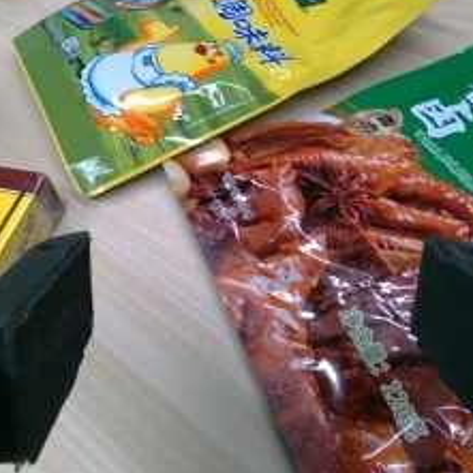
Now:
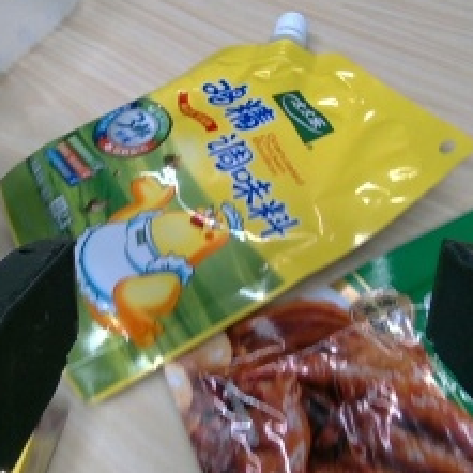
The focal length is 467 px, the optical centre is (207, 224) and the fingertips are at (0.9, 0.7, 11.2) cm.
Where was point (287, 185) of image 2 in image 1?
[284, 34]
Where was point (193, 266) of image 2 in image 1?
[195, 81]
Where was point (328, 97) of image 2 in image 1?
out of view
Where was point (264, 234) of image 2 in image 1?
[262, 62]
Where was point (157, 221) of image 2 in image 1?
[163, 50]
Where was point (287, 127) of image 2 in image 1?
out of view
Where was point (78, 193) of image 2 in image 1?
[89, 33]
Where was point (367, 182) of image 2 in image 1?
[356, 27]
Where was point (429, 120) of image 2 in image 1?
out of view
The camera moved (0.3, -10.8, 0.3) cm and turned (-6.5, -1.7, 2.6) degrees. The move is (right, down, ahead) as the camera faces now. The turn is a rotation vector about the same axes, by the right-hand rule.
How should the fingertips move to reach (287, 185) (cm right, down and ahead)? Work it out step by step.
Match in image 1: (284, 34)
Lens distortion: small
With the camera's turn undone = (284, 34) rotated by (6.5, 1.7, -2.6) degrees = (293, -36)
Disparity in y = -36 − 185 = -221 px
Pixels from centre = -36 − 224 = -260 px
Depth = (focal length × move down − pixels from centre × move ahead) ÷ disparity = (467 × (-10.8) − (-260) × 0.3) ÷ (-221) = (-5043.6 − (-78)) ÷ (-221) = -4965.6 ÷ (-221) = 22.5 cm
Right of the camera = (x − centre x) × depth ÷ focal length = (287 − 207) × 22.5 ÷ 467 = 3.9 cm
Down from the camera = (y − centre y) × depth ÷ focal length = (185 − 224) × 22.5 ÷ 467 = -1.9 cm
Offset = (right, down, depth) − fingertips = (3.9, -1.9, 22.5) − (0.9, 0.7, 11.2) = (3.0, -2.6, 11.3) cm
Would closing now pinch that exact spot? no
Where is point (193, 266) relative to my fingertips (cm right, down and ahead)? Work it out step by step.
Match in image 1: (195, 81)
Lens distortion: small
With the camera's turn undone = (195, 81) rotated by (6.5, 1.7, -2.6) degrees = (201, 21)
Disparity in y = 21 − 266 = -245 px
Pixels from centre = 21 − 224 = -203 px
Depth = (focal length × move down − pixels from centre × move ahead) ÷ disparity = (467 × (-10.8) − (-203) × 0.3) ÷ (-245) = (-5043.6 − (-60.9)) ÷ (-245) = -4982.7 ÷ (-245) = 20.3 cm
Right of the camera = (x − centre x) × depth ÷ focal length = (193 − 207) × 20.3 ÷ 467 = -0.6 cm
Down from the camera = (y − centre y) × depth ÷ focal length = (266 − 224) × 20.3 ÷ 467 = 1.8 cm
Offset = (right, down, depth) − fingertips = (-0.6, 1.8, 20.3) − (0.9, 0.7, 11.2) = (-1.5, 1.1, 9.1) cm
Would closing now pinch that exact spot? no
